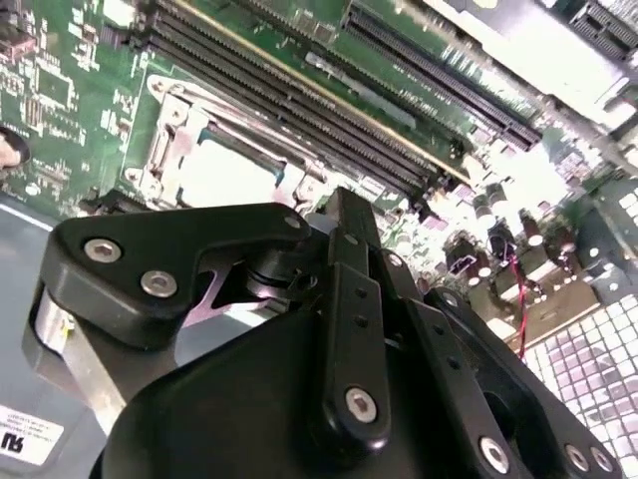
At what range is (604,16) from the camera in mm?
131

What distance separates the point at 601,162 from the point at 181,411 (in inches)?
7.40

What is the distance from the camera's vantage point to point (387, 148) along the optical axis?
0.574 ft

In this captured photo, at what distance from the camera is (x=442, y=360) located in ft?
0.275

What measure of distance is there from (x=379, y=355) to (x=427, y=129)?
0.350 ft

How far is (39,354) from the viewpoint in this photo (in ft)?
0.267

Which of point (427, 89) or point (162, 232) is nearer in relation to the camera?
point (162, 232)

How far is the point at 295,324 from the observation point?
0.085 m

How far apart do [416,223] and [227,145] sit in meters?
0.101

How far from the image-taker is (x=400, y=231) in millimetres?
207

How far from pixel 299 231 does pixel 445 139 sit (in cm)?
8.1

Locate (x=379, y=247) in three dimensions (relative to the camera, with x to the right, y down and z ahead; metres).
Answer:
(0.021, 0.004, 0.134)

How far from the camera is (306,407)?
0.069 meters

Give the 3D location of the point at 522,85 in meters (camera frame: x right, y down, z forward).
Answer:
(0.046, -0.034, 0.087)

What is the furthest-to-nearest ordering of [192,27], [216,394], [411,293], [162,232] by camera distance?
[192,27] > [411,293] > [162,232] > [216,394]

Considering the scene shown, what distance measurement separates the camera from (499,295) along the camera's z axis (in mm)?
205

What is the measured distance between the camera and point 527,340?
193mm

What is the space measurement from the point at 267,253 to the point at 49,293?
2.02 inches

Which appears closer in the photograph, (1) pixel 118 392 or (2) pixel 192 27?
(1) pixel 118 392

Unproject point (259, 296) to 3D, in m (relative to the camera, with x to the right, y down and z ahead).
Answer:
(-0.017, 0.017, 0.113)

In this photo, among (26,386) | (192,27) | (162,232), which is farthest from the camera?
(26,386)

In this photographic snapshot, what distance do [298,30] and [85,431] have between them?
0.665ft
